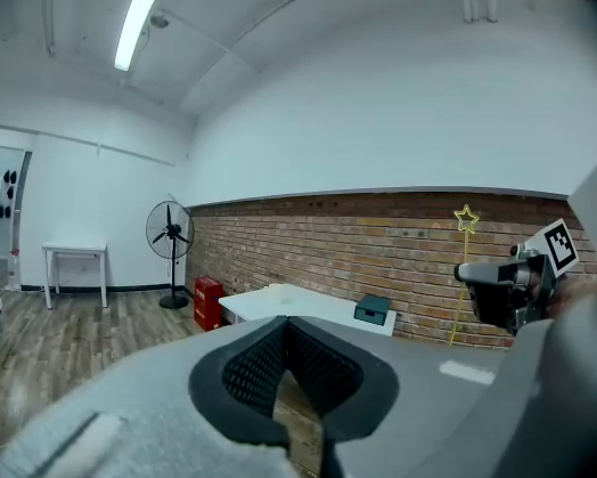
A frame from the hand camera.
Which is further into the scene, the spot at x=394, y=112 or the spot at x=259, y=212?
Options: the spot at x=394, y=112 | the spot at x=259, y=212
the spot at x=259, y=212
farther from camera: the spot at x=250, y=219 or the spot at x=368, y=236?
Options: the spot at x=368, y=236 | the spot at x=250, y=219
the spot at x=250, y=219
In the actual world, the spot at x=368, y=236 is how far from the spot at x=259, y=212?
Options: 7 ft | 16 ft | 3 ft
3 ft
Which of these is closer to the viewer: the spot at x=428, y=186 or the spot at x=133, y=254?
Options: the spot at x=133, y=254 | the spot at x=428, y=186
the spot at x=428, y=186
